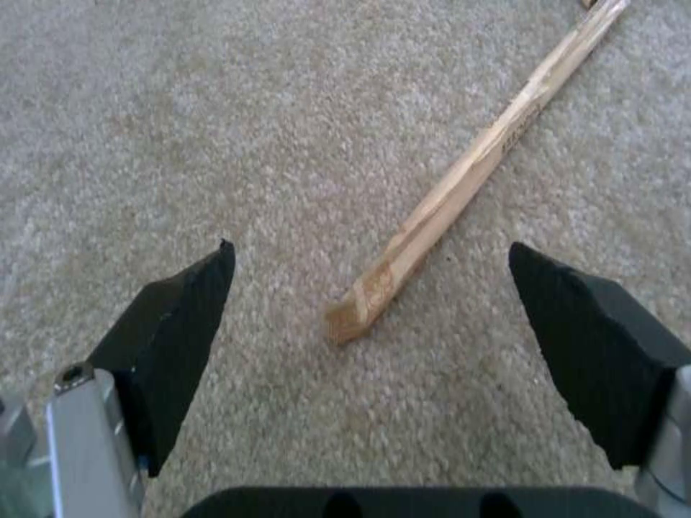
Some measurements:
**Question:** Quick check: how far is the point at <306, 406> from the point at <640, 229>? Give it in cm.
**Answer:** Roughly 15 cm.

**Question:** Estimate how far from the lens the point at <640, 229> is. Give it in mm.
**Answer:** Roughly 151 mm.

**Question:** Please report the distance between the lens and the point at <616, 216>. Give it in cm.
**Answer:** I'd say 15 cm.

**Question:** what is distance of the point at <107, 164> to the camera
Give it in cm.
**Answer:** The point at <107, 164> sits about 21 cm away.

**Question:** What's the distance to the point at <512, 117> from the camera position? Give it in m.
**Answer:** It's roughly 0.17 m from the lens.

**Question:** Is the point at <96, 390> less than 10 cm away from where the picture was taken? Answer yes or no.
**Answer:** yes

